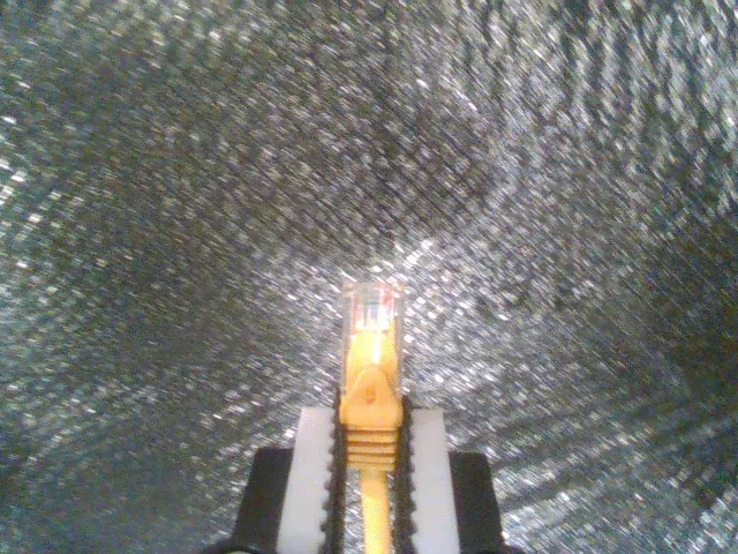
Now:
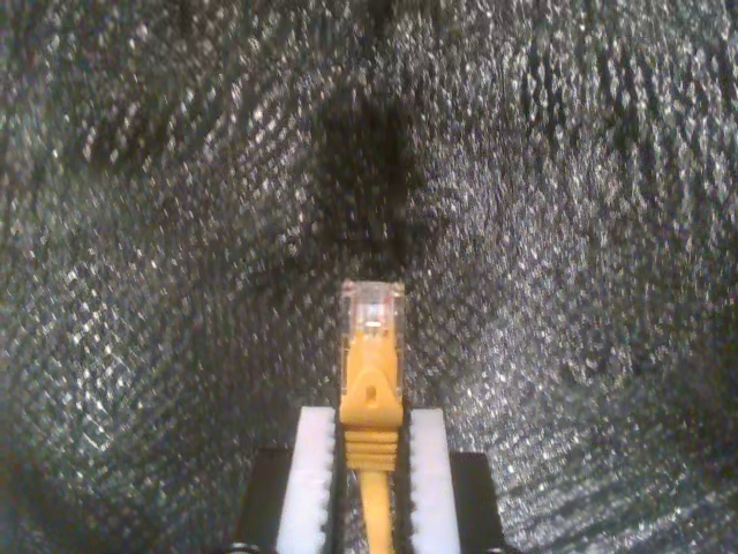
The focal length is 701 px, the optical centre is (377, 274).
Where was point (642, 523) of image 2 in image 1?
[548, 461]
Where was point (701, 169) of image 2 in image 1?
[656, 80]
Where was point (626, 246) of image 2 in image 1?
[559, 167]
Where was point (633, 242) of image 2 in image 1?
[568, 163]
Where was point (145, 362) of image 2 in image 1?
[4, 275]
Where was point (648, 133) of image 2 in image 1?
[600, 32]
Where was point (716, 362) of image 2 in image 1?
[644, 300]
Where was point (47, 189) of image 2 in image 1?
out of view
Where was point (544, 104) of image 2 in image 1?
out of view
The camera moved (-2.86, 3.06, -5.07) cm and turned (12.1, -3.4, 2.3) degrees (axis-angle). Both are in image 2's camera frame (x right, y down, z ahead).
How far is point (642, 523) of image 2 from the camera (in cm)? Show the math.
Match in image 1: (548, 461)
Lens distortion: small
With the camera's turn undone = (548, 461) rotated by (-12.1, 3.4, -2.3) degrees = (621, 628)
Disparity in y = 628 − 523 = 105 px
Pixels from centre = 628 − 274 = 354 px
Depth = (focal length × move down − pixels from centre × move ahead) / disparity = (701 × 3.06 − 354 × (-5.07)) / 105 = (2145.06 − (-1794.78)) / 105 = 3939.84 / 105 = 37.5 cm
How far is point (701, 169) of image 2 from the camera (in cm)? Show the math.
Match in image 1: (656, 80)
Lens distortion: small
With the camera's turn undone = (656, 80) rotated by (-12.1, 3.4, -2.3) degrees = (689, 218)
Disparity in y = 218 − 169 = 49 px
Pixels from centre = 218 − 274 = -56 px
Depth = (focal length × move down − pixels from centre × move ahead) / disparity = (701 × 3.06 − (-56) × (-5.07)) / 49 = (2145.06 − 283.92) / 49 = 1861.14 / 49 = 38.0 cm
